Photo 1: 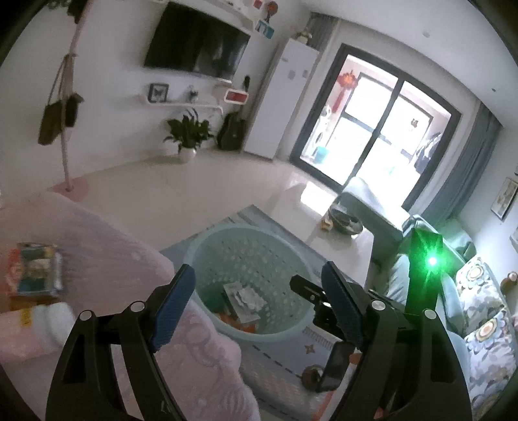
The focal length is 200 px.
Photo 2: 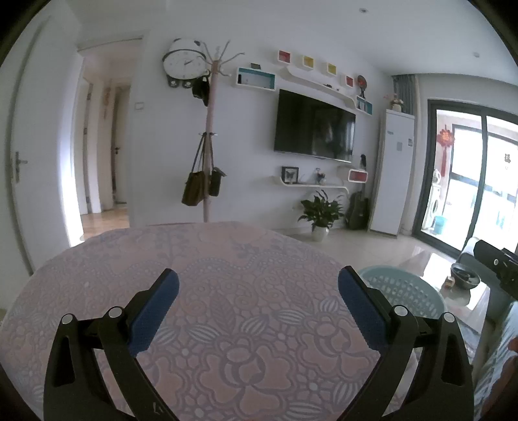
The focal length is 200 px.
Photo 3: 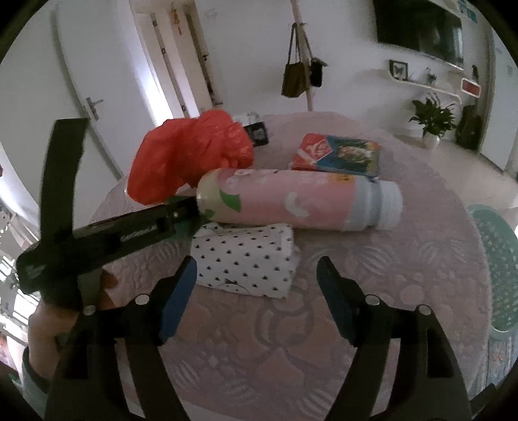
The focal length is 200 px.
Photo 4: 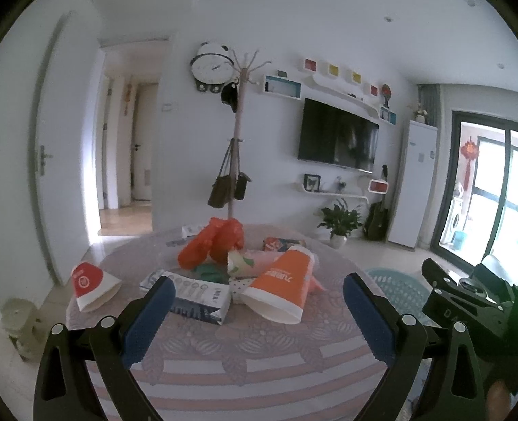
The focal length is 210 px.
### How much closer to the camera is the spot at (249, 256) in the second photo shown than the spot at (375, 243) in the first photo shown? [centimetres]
125 cm

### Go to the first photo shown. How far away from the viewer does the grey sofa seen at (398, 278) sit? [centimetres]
110 cm

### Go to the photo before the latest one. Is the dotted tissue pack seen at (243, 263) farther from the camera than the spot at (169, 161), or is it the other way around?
The spot at (169, 161)

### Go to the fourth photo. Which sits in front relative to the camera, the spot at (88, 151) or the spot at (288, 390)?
The spot at (288, 390)

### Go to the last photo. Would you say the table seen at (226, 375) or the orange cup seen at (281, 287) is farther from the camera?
The orange cup

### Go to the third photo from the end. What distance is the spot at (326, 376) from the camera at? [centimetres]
13 cm

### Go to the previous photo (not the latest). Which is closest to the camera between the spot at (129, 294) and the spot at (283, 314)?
The spot at (283, 314)

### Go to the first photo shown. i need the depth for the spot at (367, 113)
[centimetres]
247 cm

